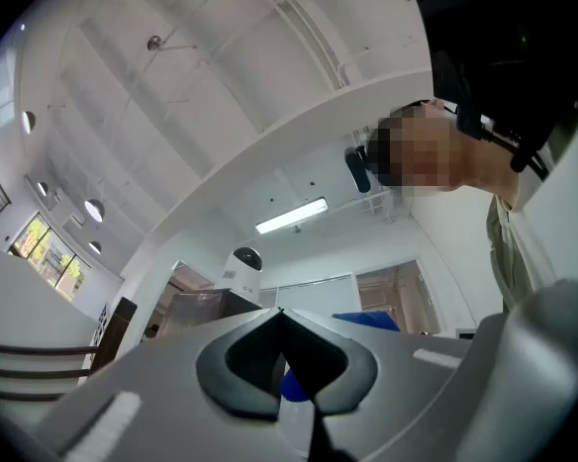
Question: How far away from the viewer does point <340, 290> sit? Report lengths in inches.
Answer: 83.7 inches

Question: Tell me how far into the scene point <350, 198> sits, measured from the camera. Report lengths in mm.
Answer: 2773 millimeters

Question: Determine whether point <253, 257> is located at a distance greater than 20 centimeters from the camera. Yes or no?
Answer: yes

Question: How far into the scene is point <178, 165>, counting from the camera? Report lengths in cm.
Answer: 226.6 centimeters

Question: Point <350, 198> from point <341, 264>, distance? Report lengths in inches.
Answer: 50.5 inches

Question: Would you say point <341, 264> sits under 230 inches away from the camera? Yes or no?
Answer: yes

